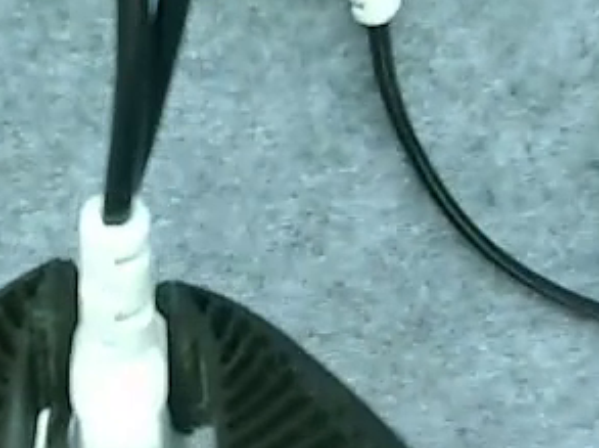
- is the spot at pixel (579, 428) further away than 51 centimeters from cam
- nope
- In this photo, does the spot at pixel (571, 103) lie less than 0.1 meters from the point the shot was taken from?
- nope
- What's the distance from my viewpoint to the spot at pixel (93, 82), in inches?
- 6.5 inches, roughly.
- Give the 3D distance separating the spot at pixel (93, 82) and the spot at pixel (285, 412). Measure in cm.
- It's about 8.5 centimeters.
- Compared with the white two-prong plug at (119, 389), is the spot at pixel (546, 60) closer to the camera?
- nope
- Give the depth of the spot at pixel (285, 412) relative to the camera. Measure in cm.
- 10.3 centimeters or so.
